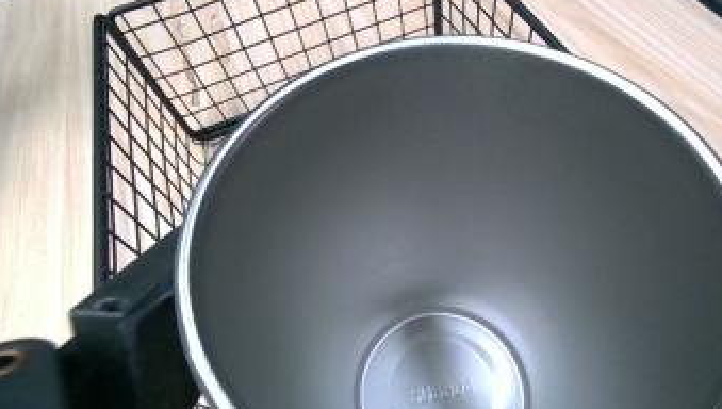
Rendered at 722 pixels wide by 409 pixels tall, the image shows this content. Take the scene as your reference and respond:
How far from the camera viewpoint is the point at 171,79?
0.287 metres

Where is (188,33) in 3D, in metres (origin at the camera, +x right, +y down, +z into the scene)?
(-0.113, -0.114, 0.312)

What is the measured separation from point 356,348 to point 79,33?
328 mm

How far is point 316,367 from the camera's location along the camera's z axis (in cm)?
10.1

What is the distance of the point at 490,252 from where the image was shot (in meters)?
0.109

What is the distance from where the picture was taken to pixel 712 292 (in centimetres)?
6.5

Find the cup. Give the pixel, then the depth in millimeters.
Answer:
(478,252), 111 millimeters

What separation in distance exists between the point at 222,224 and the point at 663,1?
0.964ft

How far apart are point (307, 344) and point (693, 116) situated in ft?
0.706

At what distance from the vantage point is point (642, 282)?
7.9 centimetres

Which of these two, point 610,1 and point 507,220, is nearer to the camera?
point 507,220

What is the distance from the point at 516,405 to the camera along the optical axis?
10.6 centimetres

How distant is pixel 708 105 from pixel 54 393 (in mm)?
265

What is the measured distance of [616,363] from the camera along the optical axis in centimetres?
8.3

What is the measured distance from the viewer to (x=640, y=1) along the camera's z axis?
259mm

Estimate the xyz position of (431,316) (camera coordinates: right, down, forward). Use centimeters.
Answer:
(1.9, 3.0, 12.6)

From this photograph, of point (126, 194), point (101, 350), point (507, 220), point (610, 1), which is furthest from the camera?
point (610, 1)

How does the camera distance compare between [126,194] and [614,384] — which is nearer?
[614,384]
